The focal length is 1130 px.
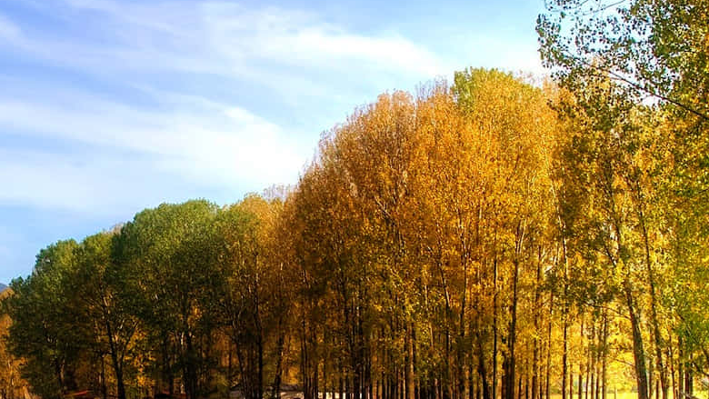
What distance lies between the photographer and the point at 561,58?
29614 mm

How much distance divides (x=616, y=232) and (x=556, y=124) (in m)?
8.14

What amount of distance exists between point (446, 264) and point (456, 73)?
1310 centimetres

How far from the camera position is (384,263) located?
56.4m

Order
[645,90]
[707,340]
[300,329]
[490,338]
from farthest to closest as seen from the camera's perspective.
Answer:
[300,329], [490,338], [707,340], [645,90]

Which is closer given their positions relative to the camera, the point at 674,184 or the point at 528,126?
the point at 674,184

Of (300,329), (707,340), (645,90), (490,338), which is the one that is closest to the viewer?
(645,90)

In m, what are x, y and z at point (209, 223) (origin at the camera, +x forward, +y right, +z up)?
(78.70, -10.10, -1.63)

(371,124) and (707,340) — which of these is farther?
(371,124)

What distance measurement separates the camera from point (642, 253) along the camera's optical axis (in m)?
47.2

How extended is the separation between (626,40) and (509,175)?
2631 centimetres

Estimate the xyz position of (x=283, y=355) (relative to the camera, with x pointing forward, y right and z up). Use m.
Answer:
(77.31, -4.87, -10.71)

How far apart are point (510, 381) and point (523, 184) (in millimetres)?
9189

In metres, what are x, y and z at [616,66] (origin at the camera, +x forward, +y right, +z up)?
(29.23, 6.40, 3.24)

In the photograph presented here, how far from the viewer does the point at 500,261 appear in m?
54.1

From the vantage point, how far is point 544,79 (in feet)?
195

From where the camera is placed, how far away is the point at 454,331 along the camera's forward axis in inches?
2161

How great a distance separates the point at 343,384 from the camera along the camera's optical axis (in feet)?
232

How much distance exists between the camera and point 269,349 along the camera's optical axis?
7889 centimetres

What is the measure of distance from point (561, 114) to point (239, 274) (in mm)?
37782

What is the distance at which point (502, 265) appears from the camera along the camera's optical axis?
55.3m

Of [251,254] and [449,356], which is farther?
[251,254]

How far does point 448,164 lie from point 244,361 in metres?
29.7
